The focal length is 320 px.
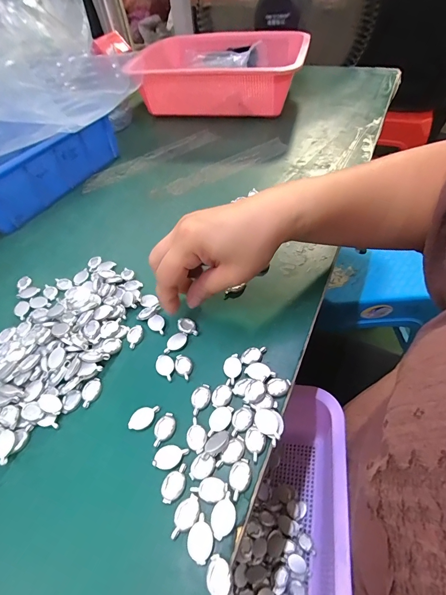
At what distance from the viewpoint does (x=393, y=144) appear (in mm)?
1120

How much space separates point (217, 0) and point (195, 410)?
147.2 cm

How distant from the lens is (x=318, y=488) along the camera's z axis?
1.150 ft

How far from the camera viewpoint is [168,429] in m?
0.23

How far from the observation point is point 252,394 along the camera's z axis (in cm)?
23.4

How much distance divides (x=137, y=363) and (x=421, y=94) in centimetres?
147.2

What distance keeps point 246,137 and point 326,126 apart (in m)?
0.13

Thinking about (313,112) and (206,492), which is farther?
(313,112)

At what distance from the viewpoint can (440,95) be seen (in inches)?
47.40

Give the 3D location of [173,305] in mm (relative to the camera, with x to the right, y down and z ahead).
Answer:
(-41, 7, 267)

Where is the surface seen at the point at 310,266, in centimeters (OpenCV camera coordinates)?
(8.8, -3.2, 32.7)

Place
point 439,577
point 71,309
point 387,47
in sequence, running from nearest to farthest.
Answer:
point 439,577 < point 71,309 < point 387,47

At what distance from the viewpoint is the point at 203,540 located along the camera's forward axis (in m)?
0.18

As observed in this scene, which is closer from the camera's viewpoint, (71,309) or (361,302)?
(71,309)

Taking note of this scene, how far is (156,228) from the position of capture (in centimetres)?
38.8

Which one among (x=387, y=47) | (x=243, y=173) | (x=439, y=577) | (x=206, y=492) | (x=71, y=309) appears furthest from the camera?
(x=387, y=47)

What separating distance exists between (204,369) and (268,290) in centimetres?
10.2

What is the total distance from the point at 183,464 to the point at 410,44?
4.381 ft

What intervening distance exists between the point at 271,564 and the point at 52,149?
0.52m

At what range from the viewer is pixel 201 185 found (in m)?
0.44

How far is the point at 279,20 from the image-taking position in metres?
0.67

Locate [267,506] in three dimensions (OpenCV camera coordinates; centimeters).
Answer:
(4.7, 22.2, 34.5)

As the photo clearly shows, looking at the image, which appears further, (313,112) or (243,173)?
(313,112)
